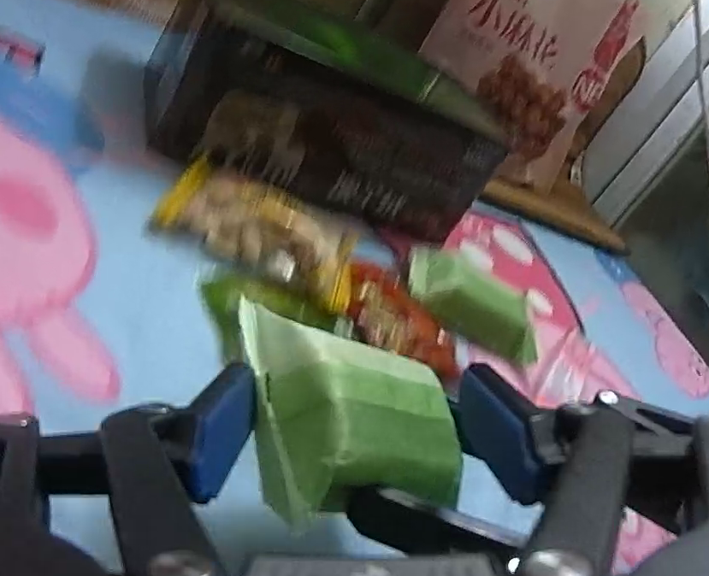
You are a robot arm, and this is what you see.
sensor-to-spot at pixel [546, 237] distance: 0.550 m
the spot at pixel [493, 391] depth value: 0.135 m
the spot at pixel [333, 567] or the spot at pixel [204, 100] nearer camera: The spot at pixel [333, 567]
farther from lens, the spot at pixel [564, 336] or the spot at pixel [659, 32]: The spot at pixel [659, 32]
